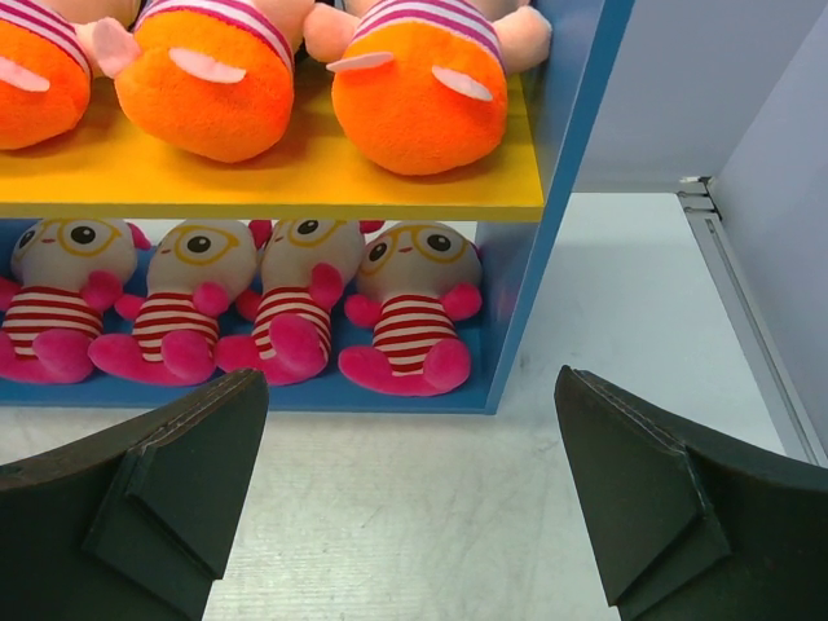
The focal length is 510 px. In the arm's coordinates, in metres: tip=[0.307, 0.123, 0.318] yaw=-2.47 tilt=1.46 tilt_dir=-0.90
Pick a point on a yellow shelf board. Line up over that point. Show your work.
Yellow shelf board: pixel (108, 168)
Going straight down, the gripper lands at: (417, 549)
Error right in the picture ≈ -0.165 m
Error up in the picture ≈ 0.153 m
Picture right, in the arm's axes = (cos(yaw), sin(yaw)) = (cos(-2.47), sin(-2.47)) = (-0.783, -0.622)
Picture up, in the arm's axes = (-sin(yaw), cos(yaw)) = (0.622, -0.783)
Move = error right × picture right + error up × picture up = -0.165 × (-0.783, -0.622) + 0.153 × (0.622, -0.783) = (0.224, -0.017) m
Target = tip + move = (0.307, 0.123) + (0.224, -0.017) = (0.531, 0.106) m
Length of the move = √(0.224² + (-0.017)²) = 0.225 m
Lined up to begin with (within 0.02 m)? 0.225 ≥ 0.02, so no
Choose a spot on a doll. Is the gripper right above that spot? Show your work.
Doll: pixel (421, 67)
Going straight down, the gripper lands at: (417, 549)
Error right in the picture ≈ 0.008 m
Error up in the picture ≈ 0.142 m
Picture right, in the arm's axes = (cos(yaw), sin(yaw)) = (cos(-2.47), sin(-2.47)) = (-0.783, -0.622)
Picture up, in the arm's axes = (-sin(yaw), cos(yaw)) = (0.622, -0.783)
Move = error right × picture right + error up × picture up = 0.008 × (-0.783, -0.622) + 0.142 × (0.622, -0.783) = (0.082, -0.116) m
Target = tip + move = (0.307, 0.123) + (0.082, -0.116) = (0.389, 0.007) m
Length of the move = √(0.082² + (-0.116)²) = 0.142 m
Lined up (within 0.02 m)? 0.142 ≥ 0.02, so no
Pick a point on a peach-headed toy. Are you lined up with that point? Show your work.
Peach-headed toy: pixel (202, 264)
Going straight down, the gripper lands at: (417, 549)
Error right in the picture ≈ -0.196 m
Error up in the picture ≈ 0.230 m
Picture right, in the arm's axes = (cos(yaw), sin(yaw)) = (cos(-2.47), sin(-2.47)) = (-0.783, -0.622)
Picture up, in the arm's axes = (-sin(yaw), cos(yaw)) = (0.622, -0.783)
Move = error right × picture right + error up × picture up = -0.196 × (-0.783, -0.622) + 0.230 × (0.622, -0.783) = (0.297, -0.058) m
Target = tip + move = (0.307, 0.123) + (0.297, -0.058) = (0.604, 0.065) m
Length of the move = √(0.297² + (-0.058)²) = 0.303 m
Lined up (within 0.02 m)? 0.303 ≥ 0.02, so no
